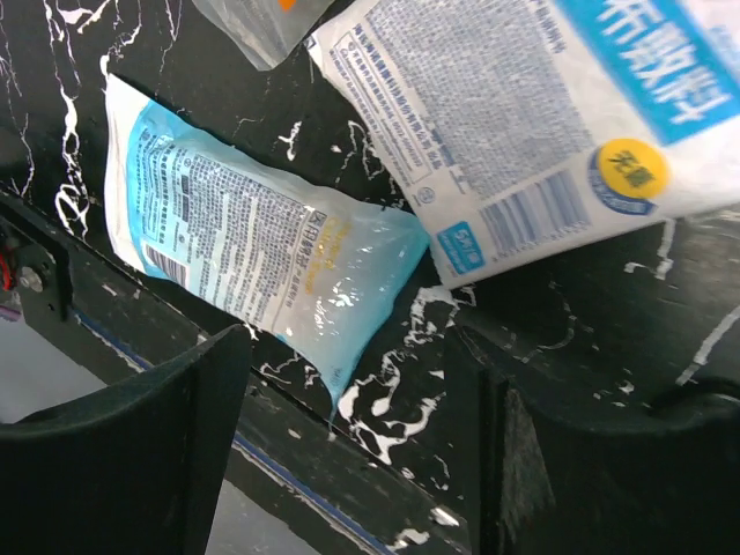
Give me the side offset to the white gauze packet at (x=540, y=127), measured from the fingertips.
Close to 0.051 m to the right.

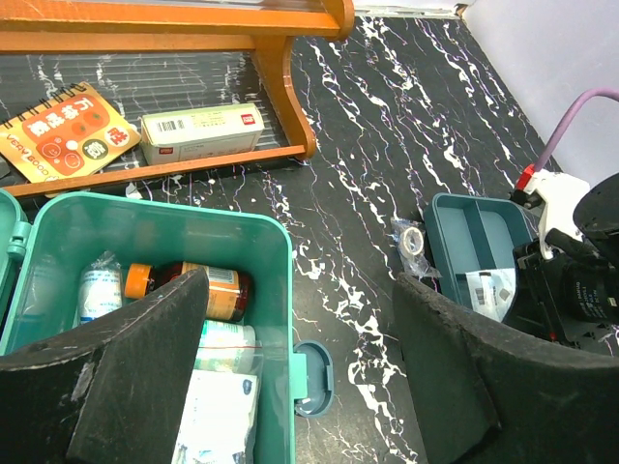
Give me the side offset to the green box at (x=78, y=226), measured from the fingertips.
Close to 0.151 m to the left.

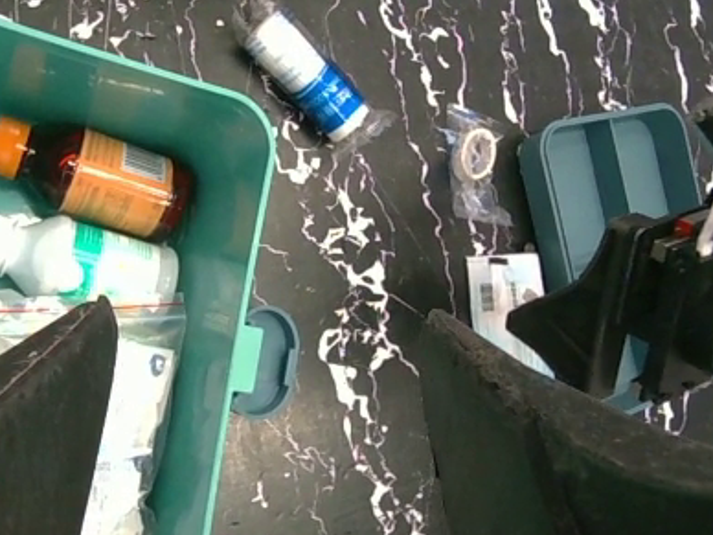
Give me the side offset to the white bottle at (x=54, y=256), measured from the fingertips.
Close to 0.102 m to the left.

